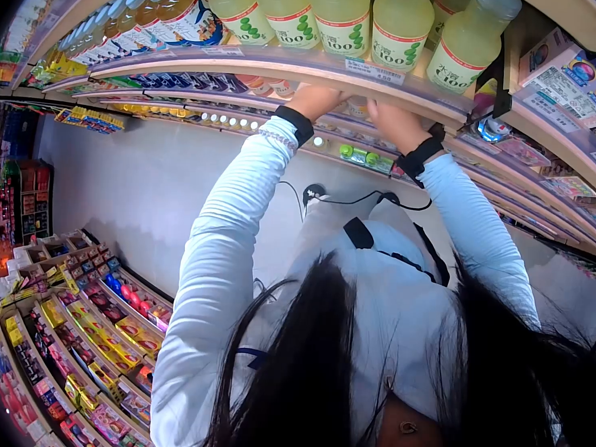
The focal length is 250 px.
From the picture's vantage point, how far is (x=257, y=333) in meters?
0.168

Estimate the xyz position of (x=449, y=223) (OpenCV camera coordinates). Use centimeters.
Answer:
(21.8, 0.0, 31.0)

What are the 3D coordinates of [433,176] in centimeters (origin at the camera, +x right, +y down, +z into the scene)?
(19.1, -6.8, 31.0)

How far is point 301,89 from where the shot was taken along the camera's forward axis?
0.359m

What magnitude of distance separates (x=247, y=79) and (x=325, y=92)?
0.872 ft

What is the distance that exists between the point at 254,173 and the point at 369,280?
0.197 meters

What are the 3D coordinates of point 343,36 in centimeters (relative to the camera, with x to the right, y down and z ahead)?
(4.5, -21.5, 22.0)

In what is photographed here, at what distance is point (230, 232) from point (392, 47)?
11.22 inches

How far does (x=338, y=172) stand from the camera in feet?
4.864

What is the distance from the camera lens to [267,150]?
0.330m

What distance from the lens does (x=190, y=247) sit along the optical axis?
10.62 inches

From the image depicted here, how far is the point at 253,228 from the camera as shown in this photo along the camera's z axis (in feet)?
1.073

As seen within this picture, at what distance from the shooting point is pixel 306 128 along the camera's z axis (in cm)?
35.7

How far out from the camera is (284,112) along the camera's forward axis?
0.359m

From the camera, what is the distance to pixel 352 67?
0.924ft

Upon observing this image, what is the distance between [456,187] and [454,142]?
164 mm
